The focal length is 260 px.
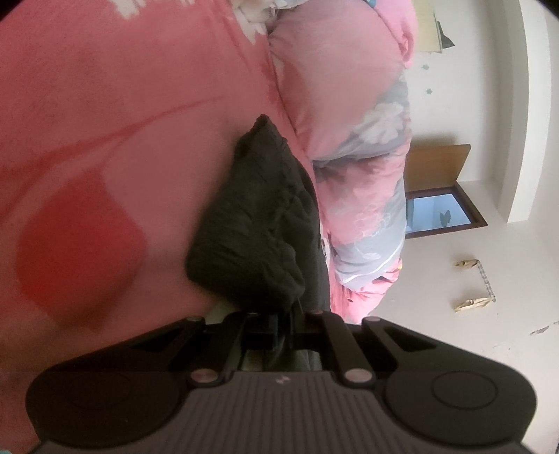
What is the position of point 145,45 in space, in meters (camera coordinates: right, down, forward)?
(-0.064, -0.092, 0.084)

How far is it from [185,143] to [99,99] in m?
0.059

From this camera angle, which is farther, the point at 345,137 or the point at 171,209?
the point at 345,137

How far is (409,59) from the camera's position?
0.458 meters

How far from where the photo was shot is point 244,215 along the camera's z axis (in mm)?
140

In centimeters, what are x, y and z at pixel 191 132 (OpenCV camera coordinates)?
(-4.9, -5.9, 12.8)

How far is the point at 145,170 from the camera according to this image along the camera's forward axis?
0.302 feet

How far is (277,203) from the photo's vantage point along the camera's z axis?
0.167 metres

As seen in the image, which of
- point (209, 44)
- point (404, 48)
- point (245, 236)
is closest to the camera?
point (245, 236)

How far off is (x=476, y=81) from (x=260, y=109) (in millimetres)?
3018

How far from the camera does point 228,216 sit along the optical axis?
0.135 metres

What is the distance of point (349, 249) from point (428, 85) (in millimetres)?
2465

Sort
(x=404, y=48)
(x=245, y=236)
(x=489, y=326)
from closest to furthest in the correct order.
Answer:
(x=245, y=236) → (x=404, y=48) → (x=489, y=326)

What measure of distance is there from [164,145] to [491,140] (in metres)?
3.476

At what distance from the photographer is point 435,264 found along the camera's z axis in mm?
2087

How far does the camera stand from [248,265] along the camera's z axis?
0.402 feet

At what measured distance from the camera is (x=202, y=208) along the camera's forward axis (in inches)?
5.28

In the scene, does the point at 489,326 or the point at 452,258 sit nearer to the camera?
the point at 489,326

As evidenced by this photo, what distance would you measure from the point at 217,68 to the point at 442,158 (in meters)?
2.918

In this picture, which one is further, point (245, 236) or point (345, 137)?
point (345, 137)

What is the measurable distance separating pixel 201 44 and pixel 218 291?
170 millimetres

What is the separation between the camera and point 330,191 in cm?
65.4

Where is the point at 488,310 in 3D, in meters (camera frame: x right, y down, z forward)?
(1.699, 0.583, 1.561)
